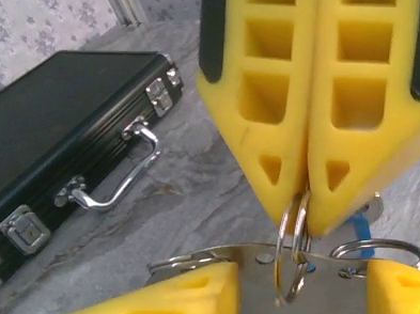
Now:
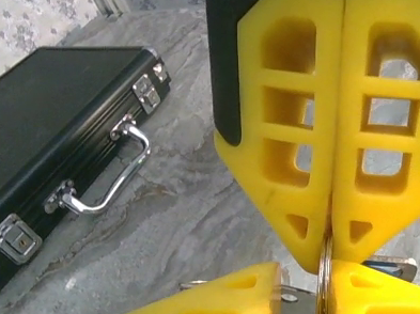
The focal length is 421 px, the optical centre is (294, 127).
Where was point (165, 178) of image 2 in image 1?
[172, 179]
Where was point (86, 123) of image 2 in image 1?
[99, 121]
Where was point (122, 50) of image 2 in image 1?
[137, 55]
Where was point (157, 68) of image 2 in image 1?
[171, 73]
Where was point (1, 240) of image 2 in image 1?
[11, 230]
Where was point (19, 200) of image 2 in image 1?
[31, 192]
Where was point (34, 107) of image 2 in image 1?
[51, 105]
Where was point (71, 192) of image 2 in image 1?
[80, 188]
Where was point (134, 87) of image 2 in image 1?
[147, 89]
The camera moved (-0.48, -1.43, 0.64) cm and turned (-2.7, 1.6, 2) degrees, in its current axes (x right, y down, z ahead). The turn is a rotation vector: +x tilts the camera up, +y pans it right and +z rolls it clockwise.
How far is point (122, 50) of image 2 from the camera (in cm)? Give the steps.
Match in image 1: (137, 55)
Lens distortion: small
Without the rotation = (137, 55) rotated by (2.7, -1.6, -2) degrees = (119, 39)
Disparity in y = 39 − 50 = -11 px
Pixels from centre = 39 − 127 = -88 px
Depth = (focal length × move down − pixels from centre × move ahead) ÷ disparity = (421 × (-1.43) − (-88) × 0.64) ÷ (-11) = (-602.03 − (-56.32)) ÷ (-11) = -545.71 ÷ (-11) = 49.6 cm
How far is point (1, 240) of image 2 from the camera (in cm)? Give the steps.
Match in image 1: (11, 230)
Lens distortion: too large to triangulate
Depth ≈ 33.4 cm
